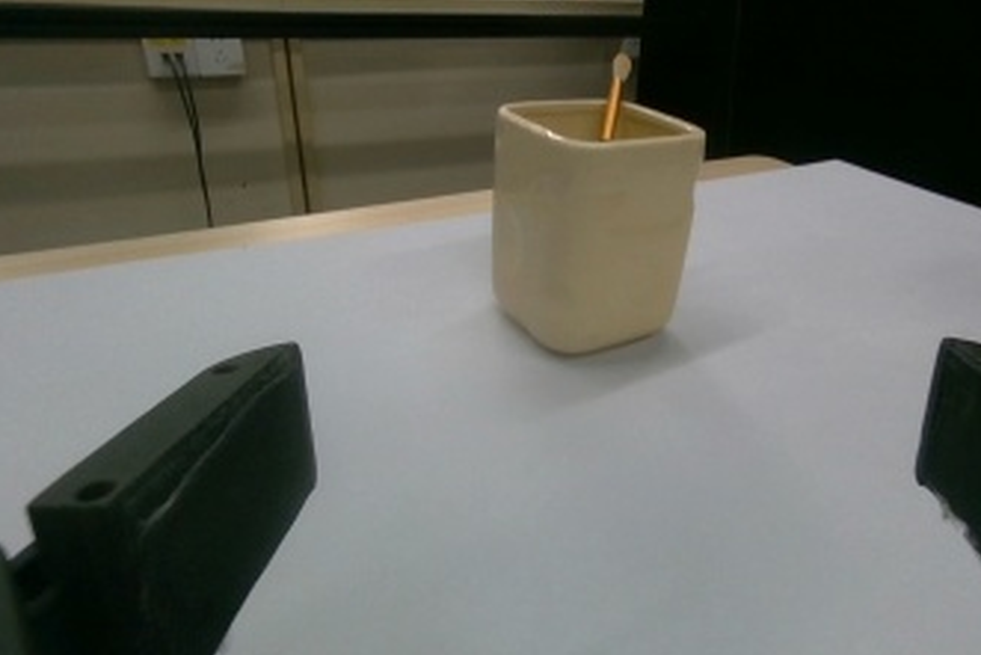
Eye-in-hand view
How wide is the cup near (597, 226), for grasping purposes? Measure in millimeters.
97
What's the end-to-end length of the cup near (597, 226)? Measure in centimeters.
13.6
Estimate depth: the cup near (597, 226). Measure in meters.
0.282
